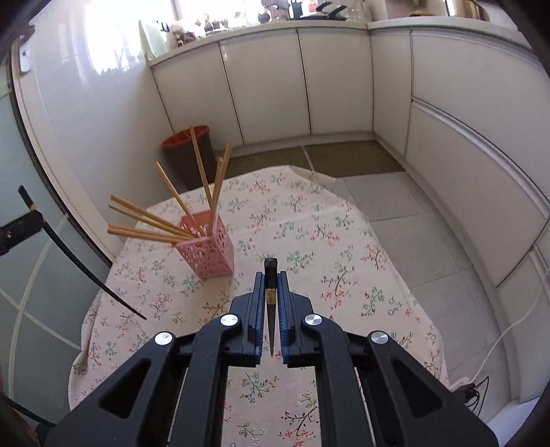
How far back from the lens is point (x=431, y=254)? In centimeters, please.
58.8 centimetres
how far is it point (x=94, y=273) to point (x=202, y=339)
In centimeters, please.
55.3 centimetres
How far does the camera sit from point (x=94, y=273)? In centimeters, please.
39.8 centimetres
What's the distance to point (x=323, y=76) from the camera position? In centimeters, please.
90.9 centimetres
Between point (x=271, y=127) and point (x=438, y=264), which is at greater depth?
point (x=271, y=127)
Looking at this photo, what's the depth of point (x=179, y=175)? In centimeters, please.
106.9 centimetres
